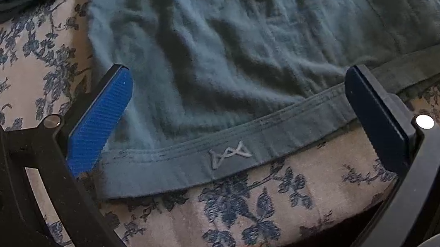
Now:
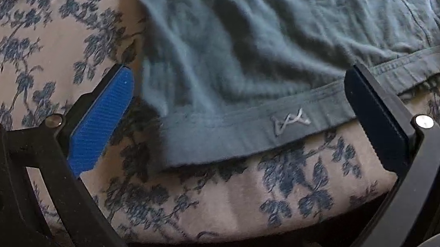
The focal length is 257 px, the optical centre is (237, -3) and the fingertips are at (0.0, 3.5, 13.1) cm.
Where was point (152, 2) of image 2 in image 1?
[99, 37]
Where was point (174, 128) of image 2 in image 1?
[112, 163]
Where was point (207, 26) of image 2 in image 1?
[149, 58]
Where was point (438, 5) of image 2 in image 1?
[414, 3]
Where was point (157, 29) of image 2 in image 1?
[102, 65]
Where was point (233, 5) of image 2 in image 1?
[174, 34]
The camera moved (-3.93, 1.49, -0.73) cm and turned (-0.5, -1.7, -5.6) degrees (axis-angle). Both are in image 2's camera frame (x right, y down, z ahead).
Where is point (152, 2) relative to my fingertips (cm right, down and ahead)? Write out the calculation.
Match in image 1: (99, 37)
Lens distortion: too large to triangulate
Depth: about 18.4 cm
Right of the camera: about -6.3 cm
Down from the camera: about 0.4 cm
From the fingertips = (right, down, depth) - fingertips = (-6.3, 0.4, 18.4) - (0.0, 3.5, 13.1) = (-6.3, -3.1, 5.3) cm
Would the fingertips close on that exact spot? no
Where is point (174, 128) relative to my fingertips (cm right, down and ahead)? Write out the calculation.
Match in image 1: (112, 163)
Lens distortion: too large to triangulate
Depth: about 11.1 cm
Right of the camera: about -3.0 cm
Down from the camera: about 6.4 cm
From the fingertips = (right, down, depth) - fingertips = (-3.0, 6.4, 11.1) - (0.0, 3.5, 13.1) = (-3.0, 2.9, -2.0) cm
Would the fingertips close on that exact spot? no
